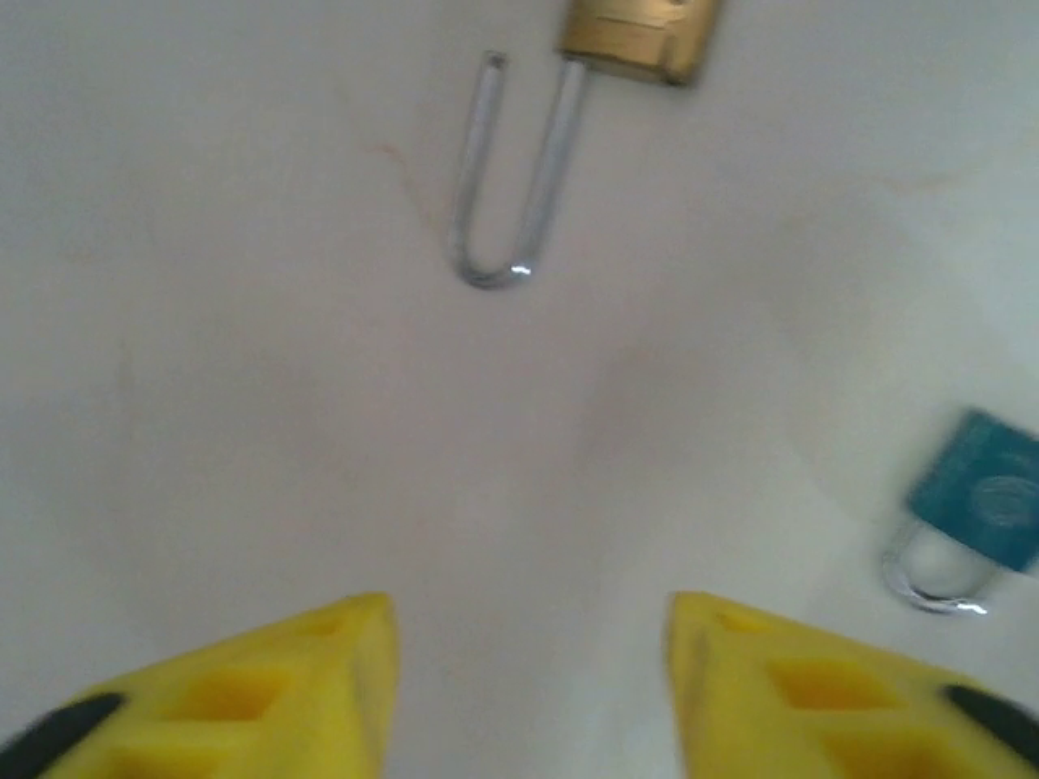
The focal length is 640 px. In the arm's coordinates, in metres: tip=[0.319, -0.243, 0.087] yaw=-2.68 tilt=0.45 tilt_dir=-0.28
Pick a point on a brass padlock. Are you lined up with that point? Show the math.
Brass padlock: at (633, 39)
Spot straight below the gripper: (624, 490)
Offset right in the picture ≈ 0.005 m
Offset up in the picture ≈ 0.097 m
Picture right, in the arm's axes = (cos(yaw), sin(yaw)) = (cos(-2.68), sin(-2.68)) = (-0.895, -0.445)
Picture up, in the arm's axes = (-sin(yaw), cos(yaw)) = (0.445, -0.895)
Move = offset right × picture right + offset up × picture up = 0.005 × (-0.895, -0.445) + 0.097 × (0.445, -0.895) = (0.039, -0.089) m
New position = tip + move = (0.319, -0.243) + (0.039, -0.089) = (0.358, -0.332) m
Length of the move = √(0.039² + (-0.089)²) = 0.097 m
Lined up (within 0.02 m)? 0.097 ≥ 0.02, so no
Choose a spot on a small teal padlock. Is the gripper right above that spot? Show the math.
Small teal padlock: at (976, 495)
Spot straight below the gripper: (624, 490)
Offset right in the picture ≈ 0.071 m
Offset up in the picture ≈ 0.007 m
Picture right, in the arm's axes = (cos(yaw), sin(yaw)) = (cos(-2.68), sin(-2.68)) = (-0.895, -0.445)
Picture up, in the arm's axes = (-sin(yaw), cos(yaw)) = (0.445, -0.895)
Move = offset right × picture right + offset up × picture up = 0.071 × (-0.895, -0.445) + 0.007 × (0.445, -0.895) = (-0.060, -0.038) m
New position = tip + move = (0.319, -0.243) + (-0.060, -0.038) = (0.259, -0.281) m
Length of the move = √((-0.060)² + (-0.038)²) = 0.071 m
Lined up (within 0.02 m)? 0.071 ≥ 0.02, so no
